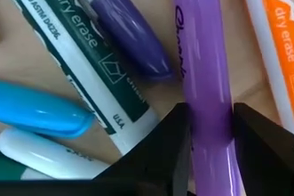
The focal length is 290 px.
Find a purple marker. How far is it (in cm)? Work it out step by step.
Pixel: (202, 103)
Edges: (179, 60), (226, 54)
Span in the image = sqrt((226 - 179)**2 + (60 - 54)**2) = 47 px
Real span ~ 1.6 cm
Depth = focal length * real span / span in the image = 290 * 1.6 / 47 = 9.9 cm
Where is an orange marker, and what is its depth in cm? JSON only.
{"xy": [280, 44], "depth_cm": 10.0}
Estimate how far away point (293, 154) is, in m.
0.067
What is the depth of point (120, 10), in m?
0.095
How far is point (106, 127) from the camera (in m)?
0.095
